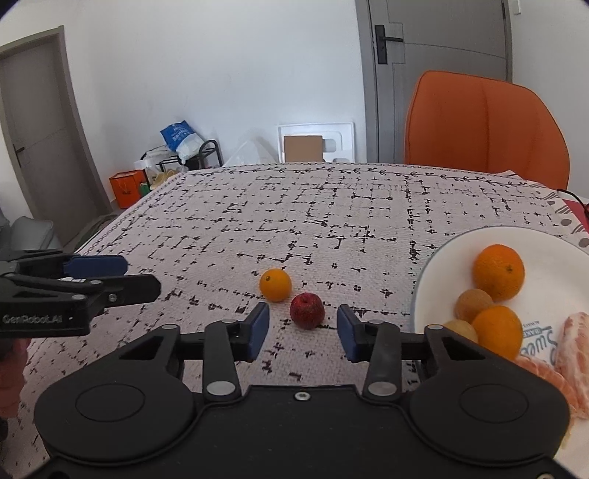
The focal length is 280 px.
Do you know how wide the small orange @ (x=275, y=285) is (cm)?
about 2.5 centimeters
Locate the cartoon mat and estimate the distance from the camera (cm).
not in this picture
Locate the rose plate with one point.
no rose plate in view
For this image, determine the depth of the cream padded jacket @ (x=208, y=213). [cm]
not visible
